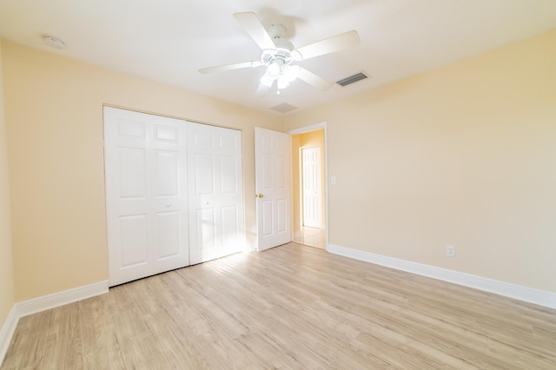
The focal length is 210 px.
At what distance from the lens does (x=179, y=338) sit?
158 cm

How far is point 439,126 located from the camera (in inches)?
96.2

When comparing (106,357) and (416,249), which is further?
(416,249)

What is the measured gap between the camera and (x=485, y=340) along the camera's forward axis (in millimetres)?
1512

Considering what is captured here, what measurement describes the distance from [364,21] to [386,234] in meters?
2.51

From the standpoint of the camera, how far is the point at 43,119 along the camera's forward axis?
6.56 ft

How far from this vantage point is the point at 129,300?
6.88 feet

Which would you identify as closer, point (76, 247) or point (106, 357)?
point (106, 357)

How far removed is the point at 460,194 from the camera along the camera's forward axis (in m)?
2.32

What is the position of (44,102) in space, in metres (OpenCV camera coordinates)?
(-2.28, -0.80, 2.00)

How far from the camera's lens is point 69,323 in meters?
1.78

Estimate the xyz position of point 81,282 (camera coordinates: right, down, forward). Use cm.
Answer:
(-206, 102, 215)

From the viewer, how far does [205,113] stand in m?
3.08

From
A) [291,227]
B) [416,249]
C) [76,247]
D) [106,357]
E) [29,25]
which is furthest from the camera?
[291,227]

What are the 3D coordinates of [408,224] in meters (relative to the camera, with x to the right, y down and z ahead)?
(1.72, 0.52, 2.70)

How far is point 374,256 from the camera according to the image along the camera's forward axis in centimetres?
300

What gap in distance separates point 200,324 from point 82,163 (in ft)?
6.70

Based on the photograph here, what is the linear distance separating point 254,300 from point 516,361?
1932 mm

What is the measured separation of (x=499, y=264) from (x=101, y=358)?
3.59m

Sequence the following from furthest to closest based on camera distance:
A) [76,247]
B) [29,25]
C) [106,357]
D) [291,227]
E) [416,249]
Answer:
[291,227] > [416,249] > [76,247] > [29,25] > [106,357]

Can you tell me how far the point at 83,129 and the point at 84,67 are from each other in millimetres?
671

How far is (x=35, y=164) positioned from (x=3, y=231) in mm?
641
